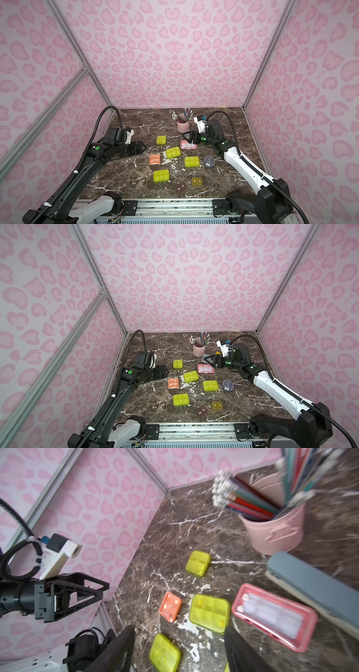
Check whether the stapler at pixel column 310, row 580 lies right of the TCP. yes
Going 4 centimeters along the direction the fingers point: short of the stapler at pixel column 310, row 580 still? yes
